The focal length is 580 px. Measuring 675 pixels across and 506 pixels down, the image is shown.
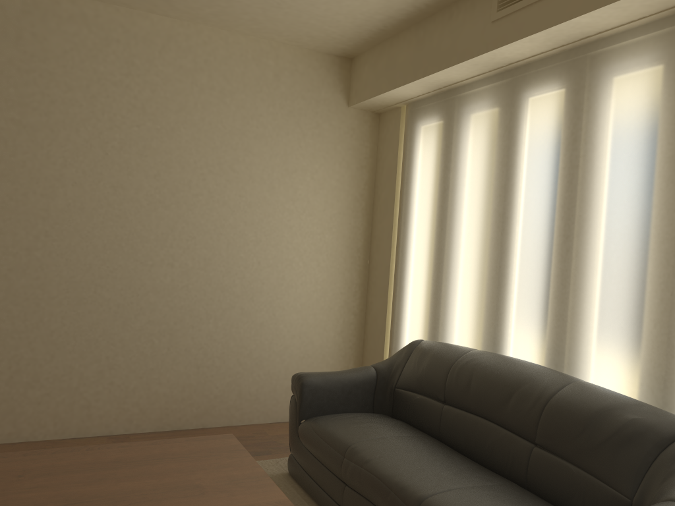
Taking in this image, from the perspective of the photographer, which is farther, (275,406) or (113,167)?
(275,406)

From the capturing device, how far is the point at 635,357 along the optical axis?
2.68m

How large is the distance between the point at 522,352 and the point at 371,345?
1.76 metres

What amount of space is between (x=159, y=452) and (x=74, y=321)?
178 centimetres

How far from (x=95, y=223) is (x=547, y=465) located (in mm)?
3195

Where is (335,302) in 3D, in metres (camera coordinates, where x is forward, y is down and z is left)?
(4.88, 0.42, 0.02)

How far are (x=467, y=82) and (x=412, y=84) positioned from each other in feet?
1.27

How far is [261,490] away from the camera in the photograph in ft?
7.49

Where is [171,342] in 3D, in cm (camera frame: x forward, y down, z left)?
(430, 66, 122)

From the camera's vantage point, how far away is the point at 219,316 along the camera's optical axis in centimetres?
445

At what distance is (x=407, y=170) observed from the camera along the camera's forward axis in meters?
4.51

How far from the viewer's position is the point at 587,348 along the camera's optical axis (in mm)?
2919

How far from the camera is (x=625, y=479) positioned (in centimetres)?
222

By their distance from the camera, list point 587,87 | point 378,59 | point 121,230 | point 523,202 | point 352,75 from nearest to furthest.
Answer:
1. point 587,87
2. point 523,202
3. point 121,230
4. point 378,59
5. point 352,75

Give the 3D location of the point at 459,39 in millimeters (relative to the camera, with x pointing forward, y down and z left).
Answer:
(3538, -1291, -740)

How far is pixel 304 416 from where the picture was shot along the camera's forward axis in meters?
3.54

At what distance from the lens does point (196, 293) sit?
4.37 m

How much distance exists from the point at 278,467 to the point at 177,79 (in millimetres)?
2790

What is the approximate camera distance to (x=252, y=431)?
14.5 ft

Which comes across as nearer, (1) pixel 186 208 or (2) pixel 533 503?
(2) pixel 533 503

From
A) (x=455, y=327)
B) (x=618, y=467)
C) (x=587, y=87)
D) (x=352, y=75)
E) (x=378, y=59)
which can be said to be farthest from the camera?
(x=352, y=75)

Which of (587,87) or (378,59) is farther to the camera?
(378,59)

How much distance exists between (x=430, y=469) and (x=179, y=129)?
2.93m
